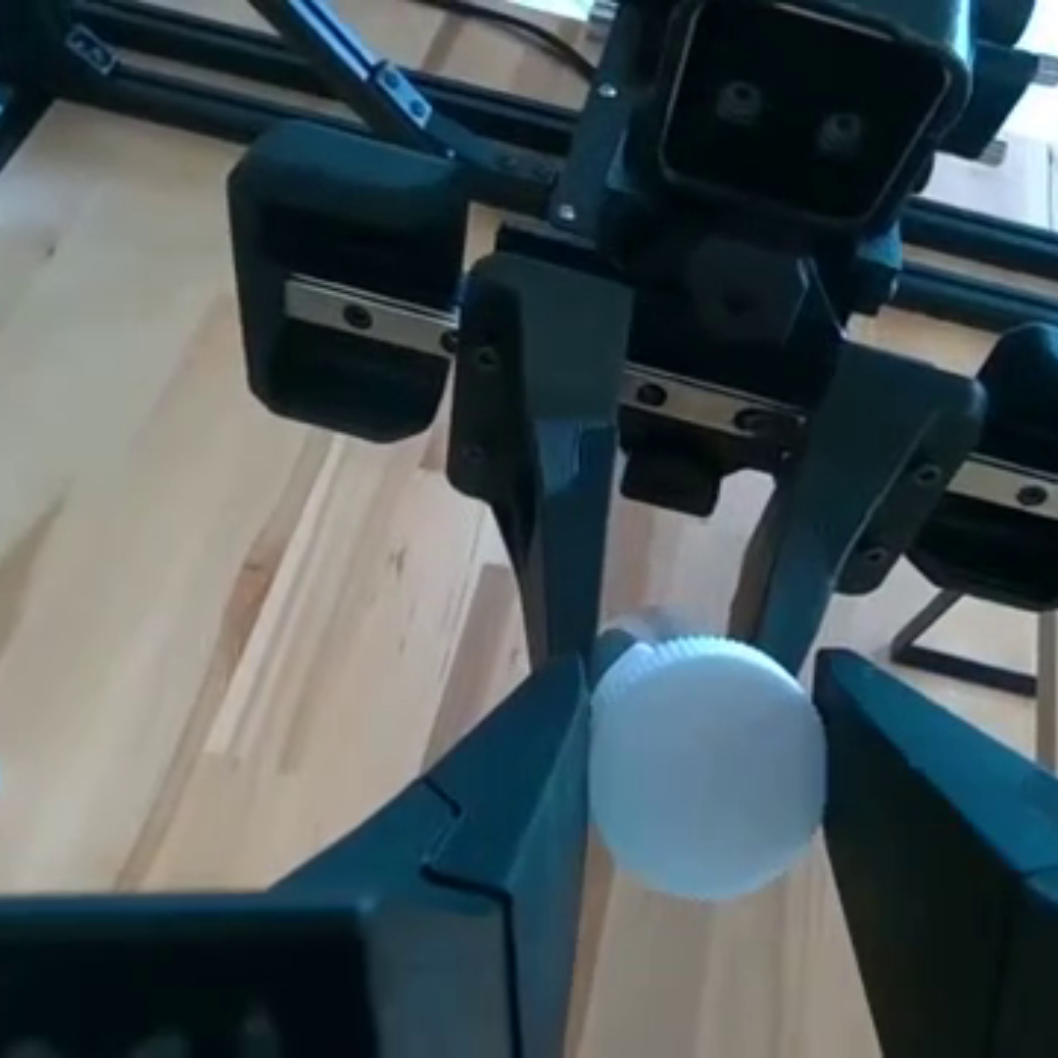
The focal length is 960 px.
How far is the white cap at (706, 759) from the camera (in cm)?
9.8
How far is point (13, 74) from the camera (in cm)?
52.2
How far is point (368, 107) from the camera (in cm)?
49.9
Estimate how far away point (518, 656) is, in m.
0.424
